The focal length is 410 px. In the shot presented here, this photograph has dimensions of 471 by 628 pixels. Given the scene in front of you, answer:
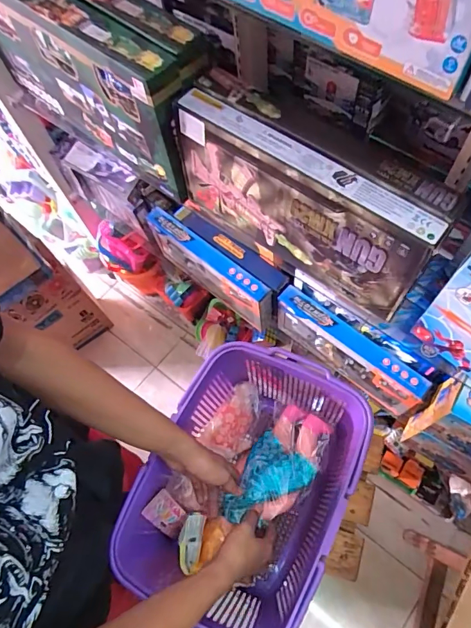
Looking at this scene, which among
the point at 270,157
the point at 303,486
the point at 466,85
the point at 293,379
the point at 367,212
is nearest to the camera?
the point at 466,85

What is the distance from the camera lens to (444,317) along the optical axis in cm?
58.0

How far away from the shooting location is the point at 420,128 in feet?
2.59

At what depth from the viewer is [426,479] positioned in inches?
44.96

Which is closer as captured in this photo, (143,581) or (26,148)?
(143,581)

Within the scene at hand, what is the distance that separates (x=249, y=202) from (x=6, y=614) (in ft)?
1.94

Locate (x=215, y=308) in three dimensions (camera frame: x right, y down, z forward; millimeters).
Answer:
(-59, -14, 1359)

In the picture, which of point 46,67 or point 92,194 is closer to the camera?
point 46,67

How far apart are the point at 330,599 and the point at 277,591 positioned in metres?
0.73

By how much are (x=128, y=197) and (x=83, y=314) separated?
595 mm

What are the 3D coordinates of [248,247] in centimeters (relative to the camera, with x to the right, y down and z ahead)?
(3.4, -14.7, 95.0)

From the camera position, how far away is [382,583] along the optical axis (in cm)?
120.3

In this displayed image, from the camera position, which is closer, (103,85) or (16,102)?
(103,85)

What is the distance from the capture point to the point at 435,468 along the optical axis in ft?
3.71

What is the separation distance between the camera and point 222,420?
2.431ft

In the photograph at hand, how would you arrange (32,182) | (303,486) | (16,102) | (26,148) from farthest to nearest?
1. (32,182)
2. (26,148)
3. (16,102)
4. (303,486)

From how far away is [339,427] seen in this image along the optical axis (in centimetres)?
74.2

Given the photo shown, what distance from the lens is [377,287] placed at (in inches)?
24.35

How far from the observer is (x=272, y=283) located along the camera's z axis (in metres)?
0.90

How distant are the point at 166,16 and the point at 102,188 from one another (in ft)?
1.68

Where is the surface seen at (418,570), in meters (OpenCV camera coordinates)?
(0.568, 0.793, 1.189)

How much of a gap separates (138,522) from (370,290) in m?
0.51

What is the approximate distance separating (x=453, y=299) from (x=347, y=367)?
0.40 m
